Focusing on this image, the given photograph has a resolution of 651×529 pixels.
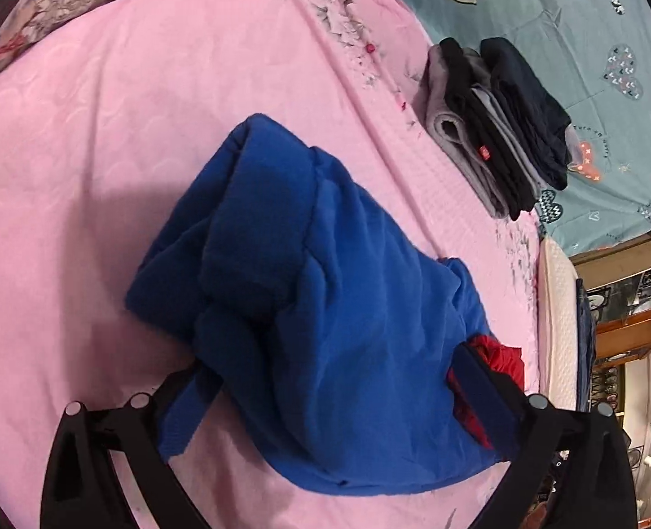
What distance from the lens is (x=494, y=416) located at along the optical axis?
6.5 centimetres

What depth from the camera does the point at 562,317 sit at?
581 mm

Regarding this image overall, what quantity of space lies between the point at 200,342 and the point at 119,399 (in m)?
0.052

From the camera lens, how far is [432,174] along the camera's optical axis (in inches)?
11.63

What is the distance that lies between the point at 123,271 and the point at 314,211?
8.6 cm

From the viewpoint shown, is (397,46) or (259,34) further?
(397,46)

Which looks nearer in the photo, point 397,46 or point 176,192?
point 176,192

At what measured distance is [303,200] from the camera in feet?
0.317

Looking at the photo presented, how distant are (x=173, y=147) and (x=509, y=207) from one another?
18.16 inches

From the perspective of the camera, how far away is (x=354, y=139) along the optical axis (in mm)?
217

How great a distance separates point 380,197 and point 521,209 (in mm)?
327

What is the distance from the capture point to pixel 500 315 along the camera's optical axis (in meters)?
0.368

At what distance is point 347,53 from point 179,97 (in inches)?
8.23

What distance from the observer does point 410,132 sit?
0.924 ft

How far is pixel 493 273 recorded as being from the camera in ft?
1.228

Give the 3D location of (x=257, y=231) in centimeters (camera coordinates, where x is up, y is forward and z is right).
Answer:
(1.0, 8.6, -2.2)

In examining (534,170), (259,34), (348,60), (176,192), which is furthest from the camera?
(534,170)

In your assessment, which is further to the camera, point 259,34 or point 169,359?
point 259,34

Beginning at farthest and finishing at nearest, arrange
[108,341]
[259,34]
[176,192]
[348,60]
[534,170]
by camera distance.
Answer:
[534,170], [348,60], [259,34], [176,192], [108,341]

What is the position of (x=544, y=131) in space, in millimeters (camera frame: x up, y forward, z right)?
(182, 253, 294)

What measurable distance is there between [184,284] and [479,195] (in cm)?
43.4

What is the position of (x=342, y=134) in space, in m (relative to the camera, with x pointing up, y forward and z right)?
(0.107, 0.208, 0.013)

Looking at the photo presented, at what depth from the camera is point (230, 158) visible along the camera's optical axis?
9.6 centimetres
